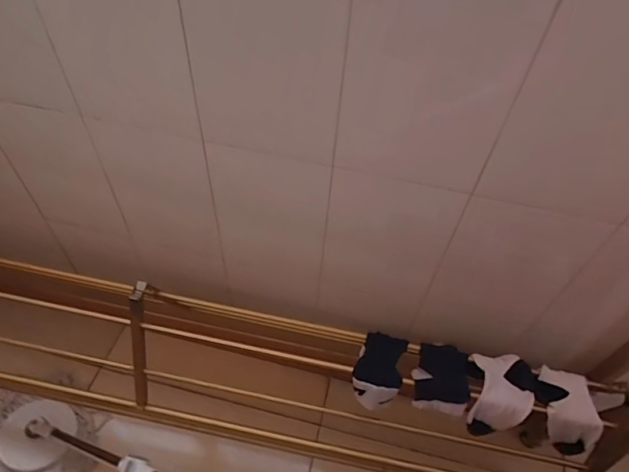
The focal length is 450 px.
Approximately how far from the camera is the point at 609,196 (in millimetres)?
583

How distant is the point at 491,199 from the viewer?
2.069 feet

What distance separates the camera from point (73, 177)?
0.81 meters

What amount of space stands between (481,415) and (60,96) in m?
0.83

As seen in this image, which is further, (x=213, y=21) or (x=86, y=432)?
(x=86, y=432)

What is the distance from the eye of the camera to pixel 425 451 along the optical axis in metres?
1.08

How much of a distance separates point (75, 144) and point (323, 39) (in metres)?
0.47

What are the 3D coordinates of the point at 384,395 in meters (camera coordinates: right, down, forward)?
(0.113, 0.259, 0.720)

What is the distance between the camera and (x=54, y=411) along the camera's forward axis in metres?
1.08

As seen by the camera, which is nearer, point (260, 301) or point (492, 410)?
point (492, 410)

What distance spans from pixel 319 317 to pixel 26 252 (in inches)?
31.14

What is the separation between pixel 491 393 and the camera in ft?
2.32

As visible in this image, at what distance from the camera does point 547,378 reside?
737 millimetres

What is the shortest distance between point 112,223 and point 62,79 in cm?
33.0

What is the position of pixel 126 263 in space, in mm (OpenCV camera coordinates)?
(-418, 61, 993)

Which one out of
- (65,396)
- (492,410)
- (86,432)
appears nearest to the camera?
(492,410)

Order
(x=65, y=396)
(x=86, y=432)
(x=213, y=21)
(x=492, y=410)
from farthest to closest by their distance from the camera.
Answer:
(x=86, y=432)
(x=65, y=396)
(x=492, y=410)
(x=213, y=21)

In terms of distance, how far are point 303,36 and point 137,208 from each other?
489 mm

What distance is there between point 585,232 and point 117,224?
82.8 cm

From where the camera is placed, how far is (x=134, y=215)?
2.865 ft

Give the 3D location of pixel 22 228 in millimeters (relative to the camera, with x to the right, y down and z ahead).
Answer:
(-731, -19, 1115)

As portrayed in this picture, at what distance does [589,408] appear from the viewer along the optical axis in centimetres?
70.5

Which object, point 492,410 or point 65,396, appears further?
point 65,396
